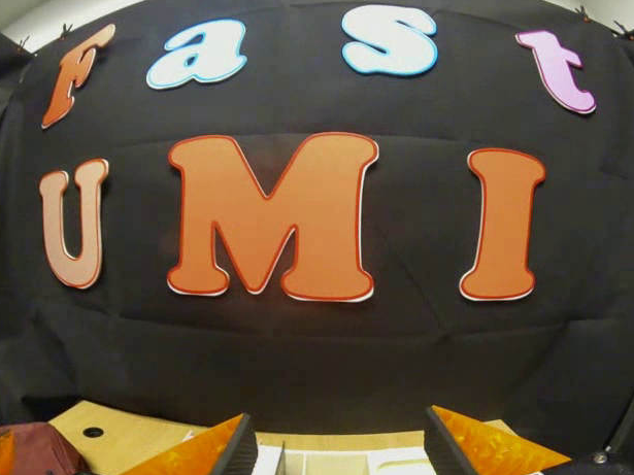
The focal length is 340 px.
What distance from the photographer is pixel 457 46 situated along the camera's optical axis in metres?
0.517

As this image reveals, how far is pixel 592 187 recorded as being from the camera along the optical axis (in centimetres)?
48.4

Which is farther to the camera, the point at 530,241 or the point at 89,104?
the point at 89,104

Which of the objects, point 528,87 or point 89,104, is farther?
point 89,104

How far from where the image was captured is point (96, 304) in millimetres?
579

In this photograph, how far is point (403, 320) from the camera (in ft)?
1.715

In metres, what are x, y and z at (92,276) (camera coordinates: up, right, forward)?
(-0.077, -0.459, 0.565)

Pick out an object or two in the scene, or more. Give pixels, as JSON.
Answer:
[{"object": "schoolbag", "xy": [29, 459]}]

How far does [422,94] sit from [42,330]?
1.048 metres

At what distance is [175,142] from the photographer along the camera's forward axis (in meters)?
0.537

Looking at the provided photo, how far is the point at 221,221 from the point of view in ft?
1.715

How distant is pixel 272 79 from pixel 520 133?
17.81 inches

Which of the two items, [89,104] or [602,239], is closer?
[602,239]

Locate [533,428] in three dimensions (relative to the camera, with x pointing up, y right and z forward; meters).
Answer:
(-0.512, 0.535, 0.558)

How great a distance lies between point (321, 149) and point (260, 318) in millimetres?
328

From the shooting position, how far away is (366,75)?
0.521 meters

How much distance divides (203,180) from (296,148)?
163mm

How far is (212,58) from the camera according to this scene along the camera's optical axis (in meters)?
0.571
